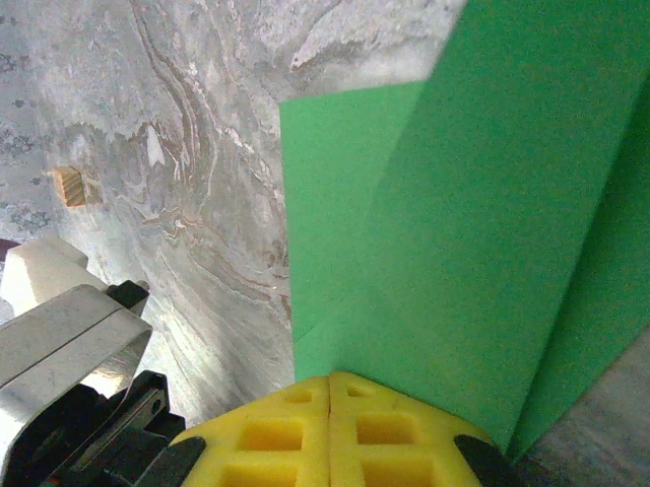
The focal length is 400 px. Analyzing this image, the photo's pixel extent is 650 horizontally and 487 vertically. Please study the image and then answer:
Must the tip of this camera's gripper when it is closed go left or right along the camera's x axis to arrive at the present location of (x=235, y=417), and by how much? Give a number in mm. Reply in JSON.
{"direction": "left", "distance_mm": 17}

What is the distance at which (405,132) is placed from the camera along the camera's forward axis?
67mm

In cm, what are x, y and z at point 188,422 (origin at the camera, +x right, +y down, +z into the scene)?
(-7.7, 10.0, 22.1)

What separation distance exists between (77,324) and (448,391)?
87 mm

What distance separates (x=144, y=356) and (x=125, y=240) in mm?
85

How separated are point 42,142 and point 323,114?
606 millimetres

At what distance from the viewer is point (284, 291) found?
11.0 cm

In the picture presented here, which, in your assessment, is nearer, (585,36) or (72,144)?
(585,36)

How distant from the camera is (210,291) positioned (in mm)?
154

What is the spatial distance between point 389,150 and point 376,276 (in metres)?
0.025

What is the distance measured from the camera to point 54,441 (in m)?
0.096

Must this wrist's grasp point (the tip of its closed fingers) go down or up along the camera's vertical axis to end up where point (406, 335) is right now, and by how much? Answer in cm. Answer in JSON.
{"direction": "up", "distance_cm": 1.8}

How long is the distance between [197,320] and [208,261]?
37mm

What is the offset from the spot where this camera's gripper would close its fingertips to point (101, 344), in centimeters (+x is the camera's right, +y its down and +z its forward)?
(-5.5, -1.1, 0.2)

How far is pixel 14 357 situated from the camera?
8.3cm

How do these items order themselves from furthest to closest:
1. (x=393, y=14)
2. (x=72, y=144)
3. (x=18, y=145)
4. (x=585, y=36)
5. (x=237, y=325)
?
(x=18, y=145) > (x=72, y=144) > (x=237, y=325) > (x=393, y=14) > (x=585, y=36)

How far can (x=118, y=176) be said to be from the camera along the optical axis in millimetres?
235

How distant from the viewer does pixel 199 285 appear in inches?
6.37

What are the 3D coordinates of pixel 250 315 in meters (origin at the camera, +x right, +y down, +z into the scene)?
(-0.025, 0.023, 0.130)

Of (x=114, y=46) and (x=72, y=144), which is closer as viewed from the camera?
(x=114, y=46)

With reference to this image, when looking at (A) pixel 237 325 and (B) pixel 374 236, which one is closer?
(B) pixel 374 236

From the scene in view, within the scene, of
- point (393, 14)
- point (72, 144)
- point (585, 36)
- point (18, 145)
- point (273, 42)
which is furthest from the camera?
point (18, 145)

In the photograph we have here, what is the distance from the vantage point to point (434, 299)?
7.0 centimetres

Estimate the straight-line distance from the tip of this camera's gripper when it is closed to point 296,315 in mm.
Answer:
22

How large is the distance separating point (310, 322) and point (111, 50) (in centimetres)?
18.3

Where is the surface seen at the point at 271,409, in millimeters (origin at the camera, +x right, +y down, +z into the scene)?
(-10, 31, 73)

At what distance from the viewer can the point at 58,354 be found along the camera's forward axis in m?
0.088
